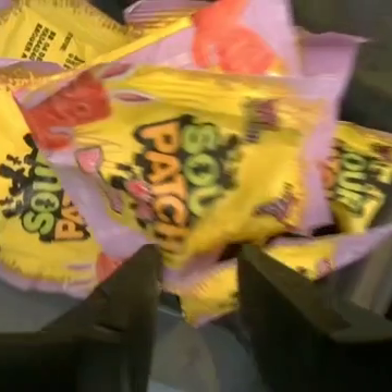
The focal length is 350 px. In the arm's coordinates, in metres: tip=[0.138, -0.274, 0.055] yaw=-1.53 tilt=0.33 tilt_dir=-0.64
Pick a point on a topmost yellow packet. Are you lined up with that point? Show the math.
Topmost yellow packet: pixel (195, 152)
Spot straight below the gripper: (199, 258)
Error right in the picture ≈ -0.003 m
Error up in the picture ≈ 0.032 m
Picture right, in the arm's axes = (cos(yaw), sin(yaw)) = (cos(-1.53), sin(-1.53)) = (0.041, -0.999)
Picture up, in the arm's axes = (-sin(yaw), cos(yaw)) = (0.999, 0.041)
Move = error right × picture right + error up × picture up = -0.003 × (0.041, -0.999) + 0.032 × (0.999, 0.041) = (0.032, 0.004) m
Goal = tip + move = (0.138, -0.274) + (0.032, 0.004) = (0.170, -0.270) m
Length of the move = √(0.032² + 0.004²) = 0.032 m
Lined up (within 0.02 m)? 0.032 ≥ 0.02, so no
